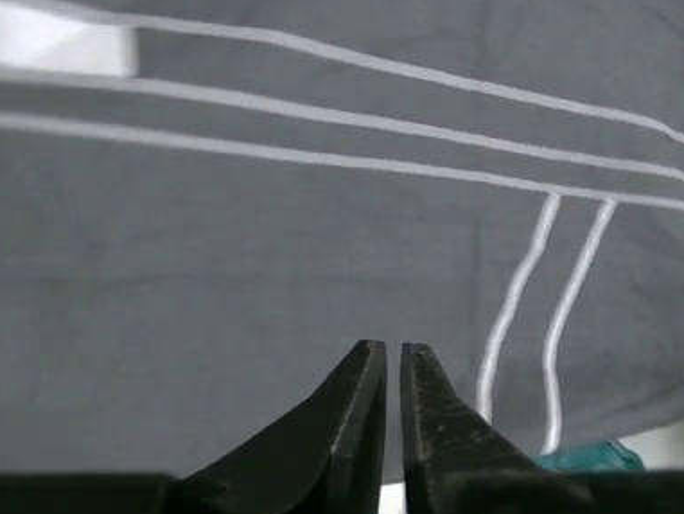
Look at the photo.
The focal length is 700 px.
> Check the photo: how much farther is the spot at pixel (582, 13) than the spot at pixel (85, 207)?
About 13.9 cm.
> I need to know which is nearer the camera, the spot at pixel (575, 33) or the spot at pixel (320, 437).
It looks like the spot at pixel (320, 437) is nearer.
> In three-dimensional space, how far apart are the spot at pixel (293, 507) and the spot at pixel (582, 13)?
About 43.8 cm.
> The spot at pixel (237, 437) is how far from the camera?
32.9 cm, roughly.
